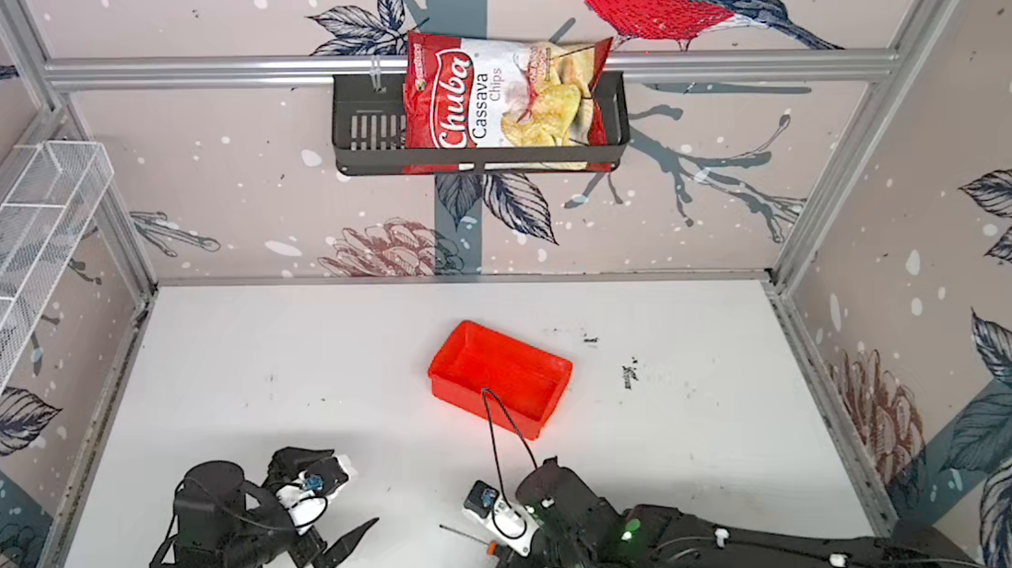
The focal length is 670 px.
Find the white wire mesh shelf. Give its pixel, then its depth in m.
(16, 259), 0.829 m
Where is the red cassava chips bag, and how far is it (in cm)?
(463, 90), 89.0 cm
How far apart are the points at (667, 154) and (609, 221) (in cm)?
15.5
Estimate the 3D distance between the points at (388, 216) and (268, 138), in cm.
24.1
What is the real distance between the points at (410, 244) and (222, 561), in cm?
72.5
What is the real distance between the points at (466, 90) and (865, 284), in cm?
86.1
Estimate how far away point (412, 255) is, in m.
1.243
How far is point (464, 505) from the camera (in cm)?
77.6
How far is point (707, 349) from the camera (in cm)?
113.5
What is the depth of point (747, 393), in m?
1.073
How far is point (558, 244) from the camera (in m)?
1.230
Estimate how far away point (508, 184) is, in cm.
114.4
